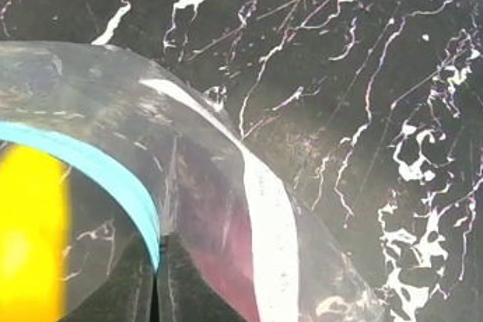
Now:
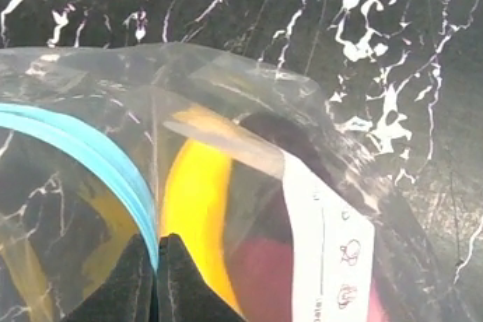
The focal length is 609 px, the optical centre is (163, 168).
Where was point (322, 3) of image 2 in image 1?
[385, 123]
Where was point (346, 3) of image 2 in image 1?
[405, 129]
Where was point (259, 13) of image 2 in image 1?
[330, 117]
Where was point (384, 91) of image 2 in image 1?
[428, 212]
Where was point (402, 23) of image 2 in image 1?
[448, 157]
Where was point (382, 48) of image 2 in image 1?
[431, 175]
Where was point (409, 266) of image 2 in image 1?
out of view
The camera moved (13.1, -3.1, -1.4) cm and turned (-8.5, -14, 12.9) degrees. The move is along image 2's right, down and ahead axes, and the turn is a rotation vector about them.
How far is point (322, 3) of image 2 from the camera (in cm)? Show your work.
Match in image 1: (385, 123)
Lens distortion: small
Corrected for the turn = (385, 123) rotated by (8.5, 14, -12.9) degrees = (553, -57)
Shift in x = 553 - 322 = 231 px
Pixels from centre = 553 - 163 = 390 px
Depth = (focal length * move right - pixels from centre * move ahead) / shift = (609 * 13.1 - 390 * (-1.4)) / 231 = (7977.9 - (-546)) / 231 = 8523.9 / 231 = 36.9 cm
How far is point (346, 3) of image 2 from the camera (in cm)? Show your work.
Match in image 1: (405, 129)
Lens distortion: small
Corrected for the turn = (405, 129) rotated by (8.5, 14, -12.9) degrees = (580, -57)
Shift in x = 580 - 346 = 234 px
Pixels from centre = 580 - 163 = 417 px
Depth = (focal length * move right - pixels from centre * move ahead) / shift = (609 * 13.1 - 417 * (-1.4)) / 234 = (7977.9 - (-583.8)) / 234 = 8561.7 / 234 = 36.6 cm
